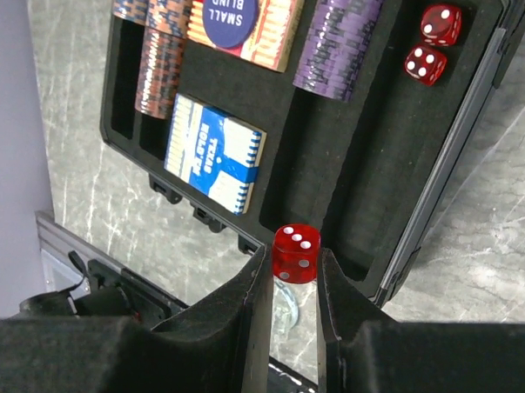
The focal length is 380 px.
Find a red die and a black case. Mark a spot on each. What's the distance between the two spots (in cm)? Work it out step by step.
Red die: at (294, 256), depth ~ 14.3 cm
Black case: at (361, 156), depth ~ 24.9 cm
Gap across the image ~ 6.5 cm
Depth gap = 24.9 - 14.3 = 10.6 cm
Straight-line distance = sqrt(gap across the image**2 + depth gap**2) = sqrt(6.5**2 + 10.6**2) = 12.4 cm
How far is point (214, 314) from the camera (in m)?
0.081
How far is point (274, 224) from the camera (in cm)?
29.0
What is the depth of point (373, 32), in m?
0.213
